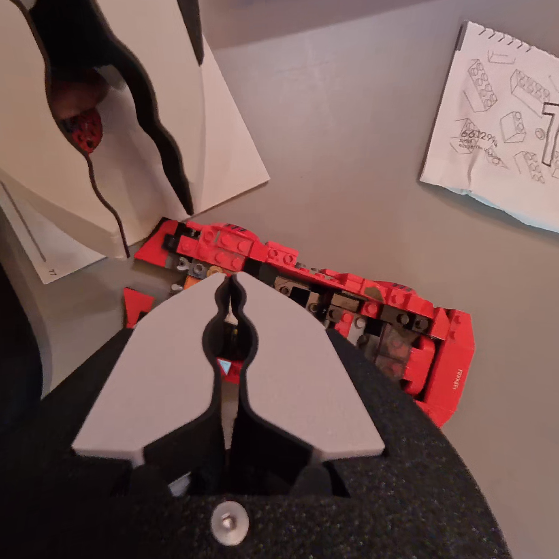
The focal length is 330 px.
Could you estimate how far the surface at 516,432 is from the camera, in millimetres? Just the number. 220
Distance from the surface at 516,432 to the surface at 434,108, in millimetres? Just the number. 202
distance camera the surface at 102,210
(in millimetres) Just the number. 109
